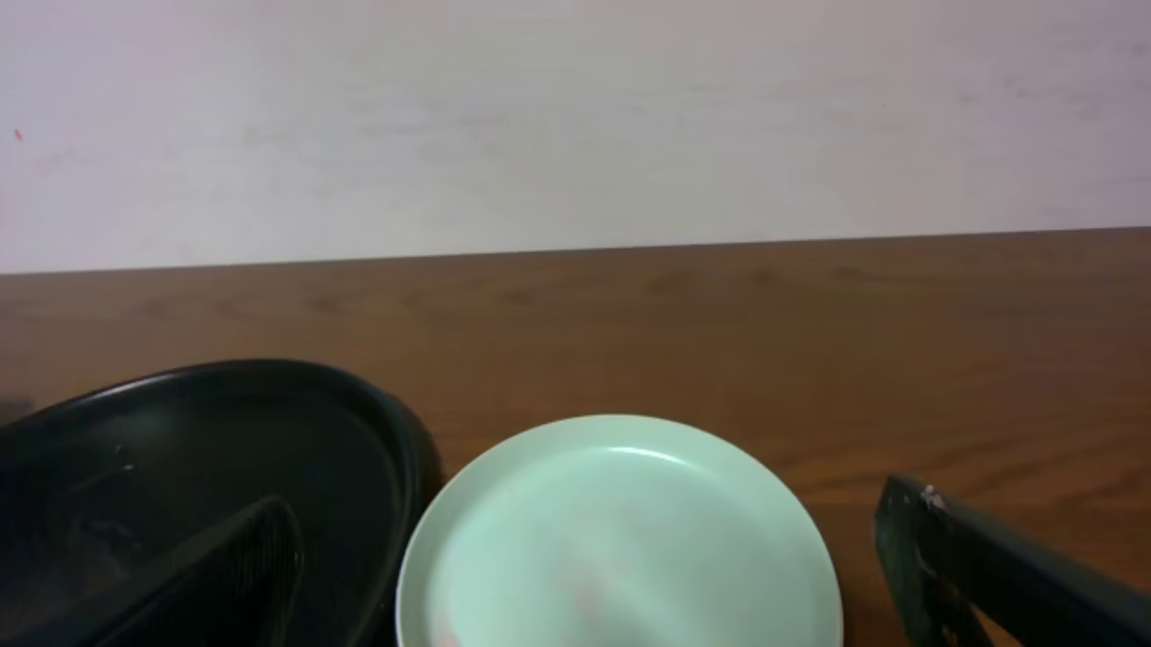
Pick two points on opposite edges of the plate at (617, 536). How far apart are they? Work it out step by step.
Real span ≈ 18.6 cm
Edge pixels: (416, 531), (817, 531)
Span in the image = 817 − 416 = 401 px
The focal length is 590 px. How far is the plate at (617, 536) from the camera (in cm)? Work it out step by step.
Depth = focal length × real span / span in the image = 590 × 18.6 / 401 = 27.4 cm
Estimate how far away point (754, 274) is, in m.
0.546
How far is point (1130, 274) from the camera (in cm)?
48.4
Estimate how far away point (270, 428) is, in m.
0.400
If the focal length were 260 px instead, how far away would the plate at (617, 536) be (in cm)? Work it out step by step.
Depth = focal length × real span / span in the image = 260 × 18.6 / 401 = 12.1 cm
